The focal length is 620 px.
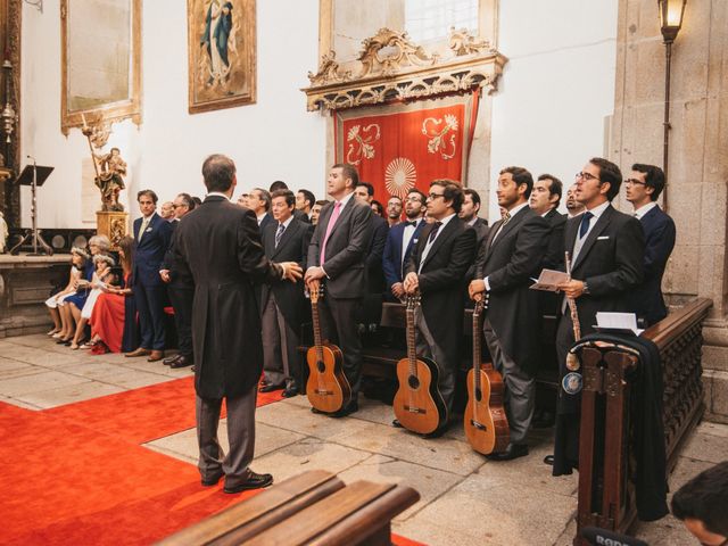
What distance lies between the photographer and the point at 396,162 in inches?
289

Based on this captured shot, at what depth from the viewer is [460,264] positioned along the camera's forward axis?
162 inches

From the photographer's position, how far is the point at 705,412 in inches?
184

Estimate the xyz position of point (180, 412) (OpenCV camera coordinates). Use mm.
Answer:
(-1385, 1050, 4680)

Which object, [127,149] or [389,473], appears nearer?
[389,473]

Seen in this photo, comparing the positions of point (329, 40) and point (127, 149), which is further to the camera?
point (127, 149)

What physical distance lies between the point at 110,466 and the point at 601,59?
534 cm

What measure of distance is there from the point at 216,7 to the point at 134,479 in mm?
7816

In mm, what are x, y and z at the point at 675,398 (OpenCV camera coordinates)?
(1766, 713, 3523)

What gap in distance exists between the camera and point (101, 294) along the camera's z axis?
7.32 metres

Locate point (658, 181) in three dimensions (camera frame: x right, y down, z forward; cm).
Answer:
(191, -59, 403)

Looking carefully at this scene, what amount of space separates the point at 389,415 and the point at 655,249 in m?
2.16

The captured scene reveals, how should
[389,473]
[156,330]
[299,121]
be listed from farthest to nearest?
[299,121], [156,330], [389,473]

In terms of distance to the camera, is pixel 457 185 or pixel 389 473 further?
pixel 457 185

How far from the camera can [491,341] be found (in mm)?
3848

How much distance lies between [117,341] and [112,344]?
0.22 ft

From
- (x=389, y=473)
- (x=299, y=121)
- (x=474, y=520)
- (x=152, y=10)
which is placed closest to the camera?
(x=474, y=520)

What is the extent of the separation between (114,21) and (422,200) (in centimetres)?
891

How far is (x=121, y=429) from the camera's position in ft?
13.9

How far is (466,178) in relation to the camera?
676 cm

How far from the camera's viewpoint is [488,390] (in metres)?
3.63

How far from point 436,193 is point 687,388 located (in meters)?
2.05

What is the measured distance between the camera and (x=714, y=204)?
4738 millimetres
